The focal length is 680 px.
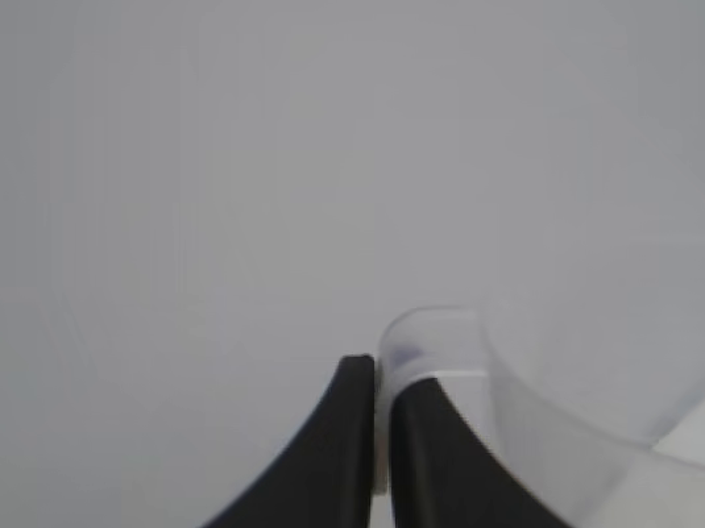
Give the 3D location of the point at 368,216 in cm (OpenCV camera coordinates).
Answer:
(1.0, -2.9, 41.6)

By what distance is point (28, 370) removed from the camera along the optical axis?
1.355 feet

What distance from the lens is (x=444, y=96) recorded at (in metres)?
0.41

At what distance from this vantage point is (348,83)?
0.42 metres

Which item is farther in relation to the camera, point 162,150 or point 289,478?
point 162,150

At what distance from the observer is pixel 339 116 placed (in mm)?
415

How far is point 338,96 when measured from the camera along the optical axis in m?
0.42

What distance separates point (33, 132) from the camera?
16.36 inches

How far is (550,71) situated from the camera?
418mm

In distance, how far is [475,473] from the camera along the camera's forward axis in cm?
8.3

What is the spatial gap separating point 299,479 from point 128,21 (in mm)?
398

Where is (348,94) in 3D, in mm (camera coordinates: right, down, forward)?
(-2, -104, 415)

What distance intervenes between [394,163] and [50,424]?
25.6 cm

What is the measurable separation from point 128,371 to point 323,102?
20.0 cm

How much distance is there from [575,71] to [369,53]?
129 mm

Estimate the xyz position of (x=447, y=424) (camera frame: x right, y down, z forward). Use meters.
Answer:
(0.013, 0.022, 0.095)

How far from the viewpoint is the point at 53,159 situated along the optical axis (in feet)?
1.36

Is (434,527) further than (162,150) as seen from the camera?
No

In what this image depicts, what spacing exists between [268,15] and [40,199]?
176mm

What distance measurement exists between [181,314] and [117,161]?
3.94 inches
